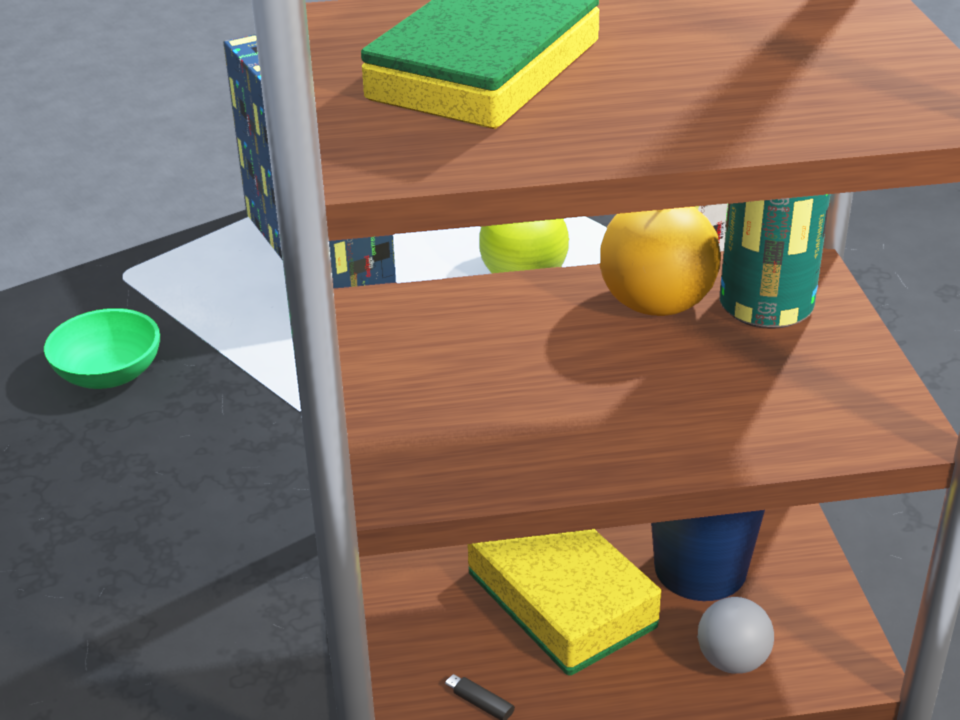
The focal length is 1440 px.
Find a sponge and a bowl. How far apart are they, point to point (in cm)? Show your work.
Sponge: at (476, 56), depth ≈ 62.0 cm
Bowl: at (103, 348), depth ≈ 111.5 cm
Gap in the image plane ≈ 31.5 cm
Depth gap = 111.5 − 62.0 = 49.5 cm
Straight-line distance = √(gap in the image plane² + depth gap²) = √(31.5² + 49.5²) = 58.7 cm
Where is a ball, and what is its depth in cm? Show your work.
Position in the image: (735, 635)
Edge pixels: (736, 597), (736, 673)
Apparent size = 673 − 597 = 76 px
Physical size ≈ 4.2 cm
Depth = focal length × physical size / apparent size = 1440 × 4.2 / 76 = 79.6 cm
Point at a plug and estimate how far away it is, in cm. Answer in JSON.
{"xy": [480, 697], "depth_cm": 80.4}
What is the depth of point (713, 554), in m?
0.840
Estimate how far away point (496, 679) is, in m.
0.823
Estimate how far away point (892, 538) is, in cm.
93.4
